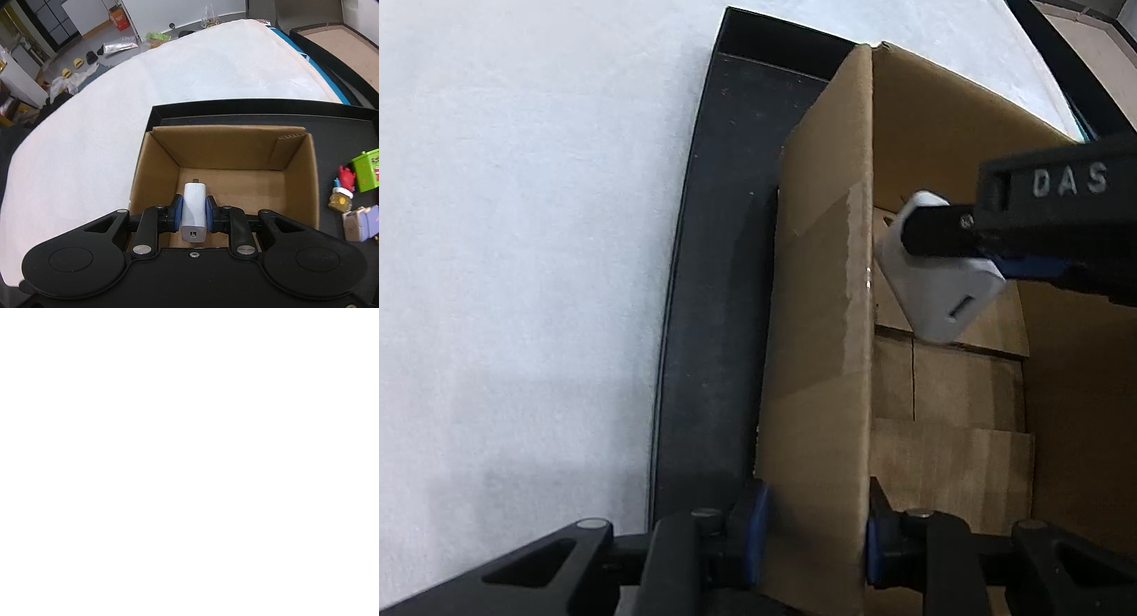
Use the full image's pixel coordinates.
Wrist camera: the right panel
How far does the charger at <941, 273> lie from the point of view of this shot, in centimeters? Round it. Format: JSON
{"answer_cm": 18}
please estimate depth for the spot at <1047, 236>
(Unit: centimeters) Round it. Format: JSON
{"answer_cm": 10}
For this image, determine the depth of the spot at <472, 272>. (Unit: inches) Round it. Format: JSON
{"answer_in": 8}
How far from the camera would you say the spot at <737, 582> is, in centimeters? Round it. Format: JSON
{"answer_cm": 9}
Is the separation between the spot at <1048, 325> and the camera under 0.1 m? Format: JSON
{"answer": false}
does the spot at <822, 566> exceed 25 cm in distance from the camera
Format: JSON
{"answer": false}
